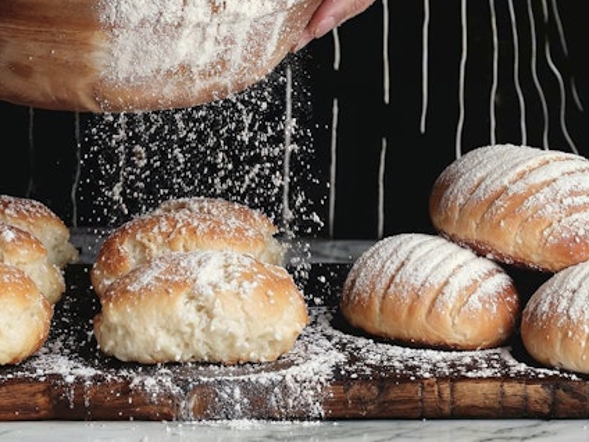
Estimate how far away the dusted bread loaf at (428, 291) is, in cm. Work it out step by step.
Edge pixels: (344, 281), (519, 308)
True size ≈ 9.4 cm
Size in the image = √((519 - 344)² + (308 - 281)²) = 177 px
Focal length ≈ 2160 px
Distance = focal length × true size / size in the image = 2160 × 9.4 / 177 = 114.7 cm
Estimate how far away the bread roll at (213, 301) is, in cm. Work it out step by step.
Edge pixels: (96, 314), (308, 317)
True size ≈ 10.8 cm
Size in the image = √((308 - 96)² + (317 - 314)²) = 212 px
Distance = focal length × true size / size in the image = 2160 × 10.8 / 212 = 110.0 cm
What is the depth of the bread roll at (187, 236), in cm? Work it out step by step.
Edge pixels: (94, 261), (277, 229)
True size ≈ 10.3 cm
Size in the image = √((277 - 94)² + (261 - 229)²) = 186 px
Distance = focal length × true size / size in the image = 2160 × 10.3 / 186 = 119.6 cm
